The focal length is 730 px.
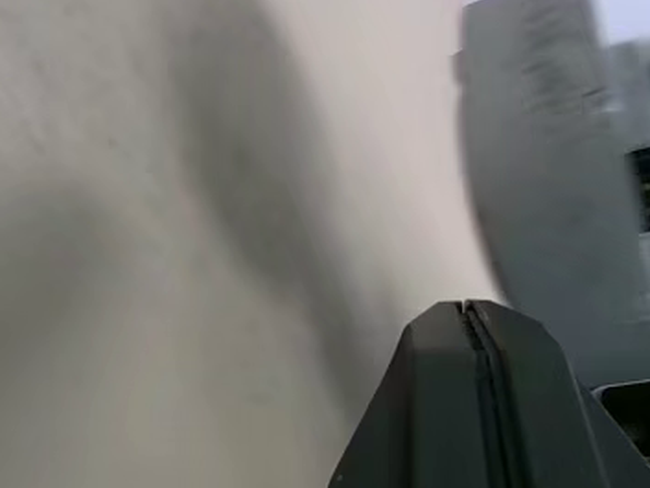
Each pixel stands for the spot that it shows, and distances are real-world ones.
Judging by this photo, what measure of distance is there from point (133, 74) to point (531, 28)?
0.318 feet

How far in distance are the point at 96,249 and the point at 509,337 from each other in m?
0.093

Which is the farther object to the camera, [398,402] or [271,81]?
[271,81]

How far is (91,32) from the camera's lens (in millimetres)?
162

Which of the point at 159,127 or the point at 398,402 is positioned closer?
the point at 398,402

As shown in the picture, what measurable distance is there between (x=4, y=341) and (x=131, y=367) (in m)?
0.030

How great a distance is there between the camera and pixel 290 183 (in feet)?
0.785

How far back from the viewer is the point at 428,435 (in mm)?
65

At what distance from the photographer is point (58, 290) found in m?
0.134

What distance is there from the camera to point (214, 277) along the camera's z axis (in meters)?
0.182

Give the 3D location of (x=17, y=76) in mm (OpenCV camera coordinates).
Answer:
(-55, -30, 138)

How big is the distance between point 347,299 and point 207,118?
9.6cm

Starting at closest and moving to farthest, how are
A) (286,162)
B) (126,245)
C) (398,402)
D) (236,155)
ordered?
(398,402) → (126,245) → (236,155) → (286,162)

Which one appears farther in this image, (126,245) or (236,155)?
(236,155)

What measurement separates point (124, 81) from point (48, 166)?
0.037 meters

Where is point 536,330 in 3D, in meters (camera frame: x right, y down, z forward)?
(0.024, 0.010, 0.081)

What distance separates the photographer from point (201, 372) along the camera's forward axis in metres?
0.166

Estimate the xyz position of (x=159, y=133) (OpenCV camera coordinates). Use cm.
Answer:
(-3.8, -2.6, 17.5)

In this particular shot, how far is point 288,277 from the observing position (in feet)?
0.728

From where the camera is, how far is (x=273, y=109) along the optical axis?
0.784 ft

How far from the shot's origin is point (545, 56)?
0.353ft

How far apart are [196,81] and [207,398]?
0.084 metres

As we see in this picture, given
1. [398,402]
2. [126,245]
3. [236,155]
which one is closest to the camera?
[398,402]
